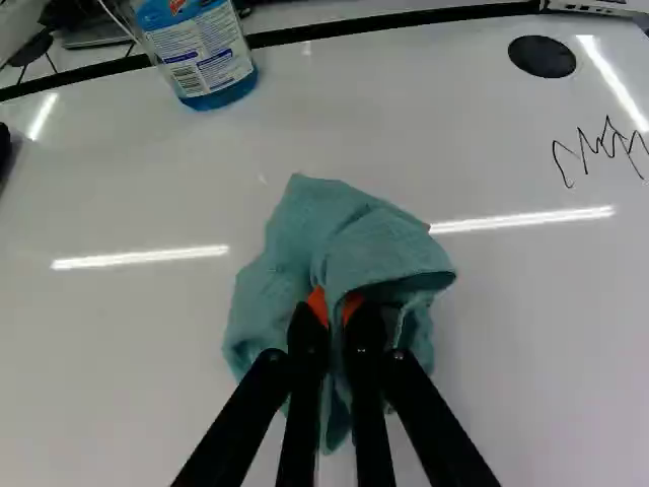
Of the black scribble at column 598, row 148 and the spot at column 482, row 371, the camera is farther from the black scribble at column 598, row 148.
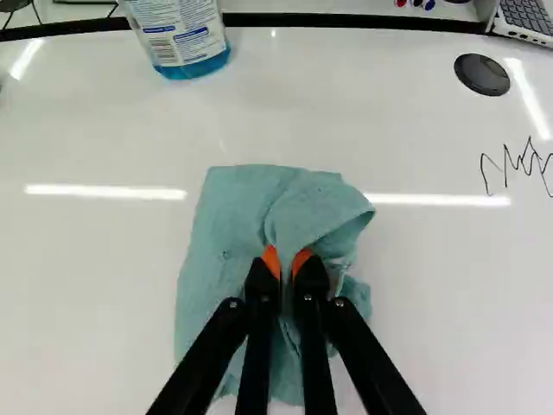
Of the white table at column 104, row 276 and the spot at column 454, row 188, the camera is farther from the spot at column 454, row 188.
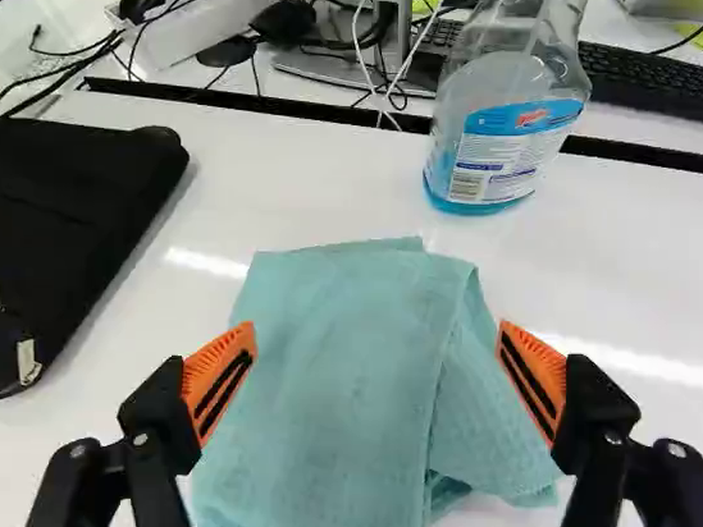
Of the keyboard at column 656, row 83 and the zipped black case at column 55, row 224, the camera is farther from the keyboard.
